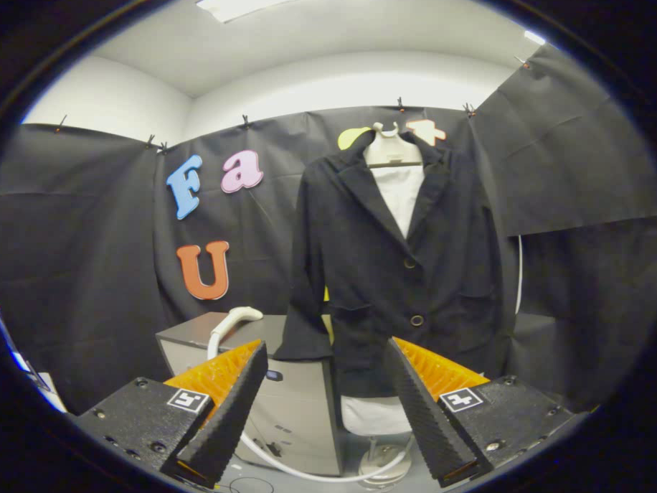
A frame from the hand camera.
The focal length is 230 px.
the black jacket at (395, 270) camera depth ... 0.40 m
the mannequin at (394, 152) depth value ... 0.46 m
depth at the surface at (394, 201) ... 0.44 m
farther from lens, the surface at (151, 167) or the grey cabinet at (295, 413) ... The surface at (151, 167)
